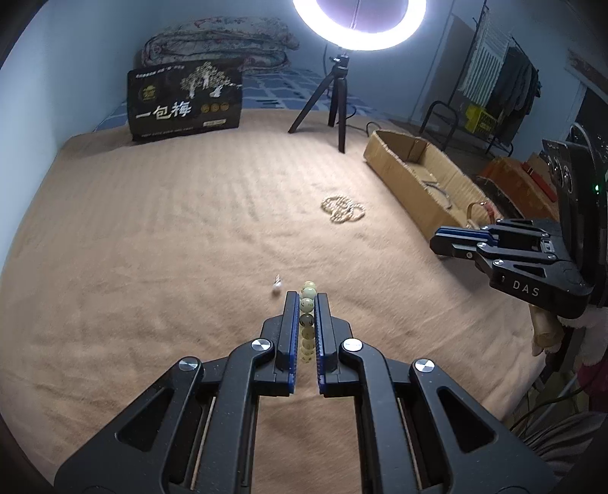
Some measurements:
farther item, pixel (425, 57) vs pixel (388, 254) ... pixel (425, 57)
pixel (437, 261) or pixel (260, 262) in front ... pixel (260, 262)
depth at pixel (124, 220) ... 0.232 meters
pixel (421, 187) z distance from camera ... 0.291 meters
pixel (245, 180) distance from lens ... 0.322 meters
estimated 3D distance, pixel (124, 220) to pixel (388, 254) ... 0.337 meters
